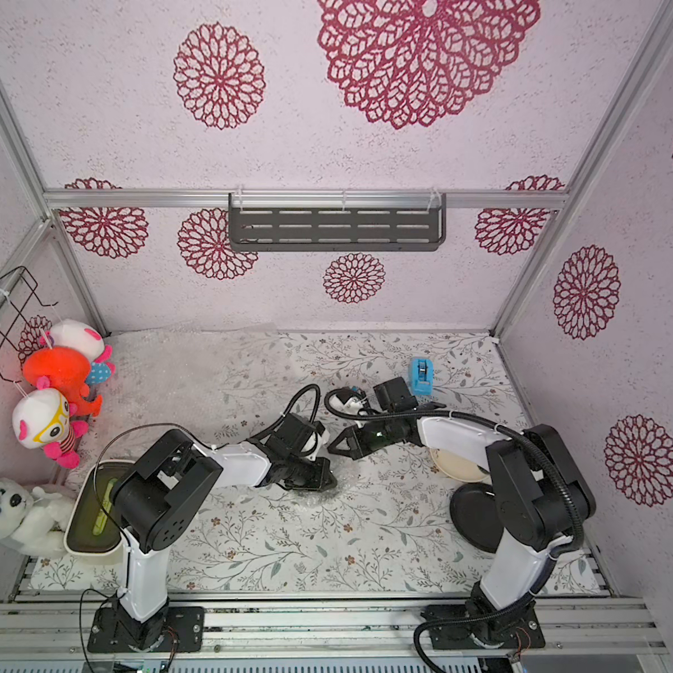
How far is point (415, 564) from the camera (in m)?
0.83
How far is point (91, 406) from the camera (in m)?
1.03
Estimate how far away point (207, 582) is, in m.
0.81
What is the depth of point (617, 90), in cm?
79.6
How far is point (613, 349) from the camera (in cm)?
86.7
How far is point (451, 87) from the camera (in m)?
0.80
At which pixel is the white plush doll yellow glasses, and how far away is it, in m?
(41, 418), 0.814 m
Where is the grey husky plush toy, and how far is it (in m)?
(33, 521), 0.772 m
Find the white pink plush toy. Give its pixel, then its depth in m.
(79, 336), 0.961 m
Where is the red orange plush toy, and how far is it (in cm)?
(63, 369), 91.2 cm
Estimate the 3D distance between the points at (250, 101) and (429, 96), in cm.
34.7
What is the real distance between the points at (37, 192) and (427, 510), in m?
1.10
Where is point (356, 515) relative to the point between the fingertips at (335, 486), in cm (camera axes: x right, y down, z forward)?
4.4, 5.5, -2.5
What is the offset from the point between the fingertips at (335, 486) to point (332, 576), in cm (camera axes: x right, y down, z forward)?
-1.7, 14.9, -10.3
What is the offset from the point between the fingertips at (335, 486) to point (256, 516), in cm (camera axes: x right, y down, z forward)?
-17.3, 5.6, -2.7
